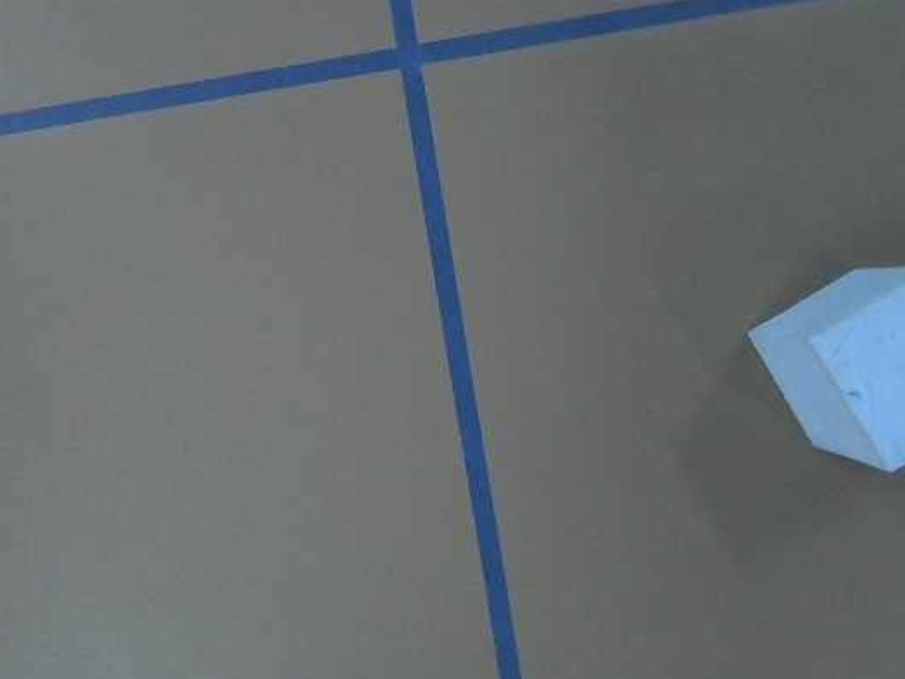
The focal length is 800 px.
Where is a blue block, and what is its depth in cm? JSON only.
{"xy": [843, 349], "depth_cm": 31.2}
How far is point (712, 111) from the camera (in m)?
0.373
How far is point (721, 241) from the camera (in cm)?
37.3
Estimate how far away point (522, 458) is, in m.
0.375
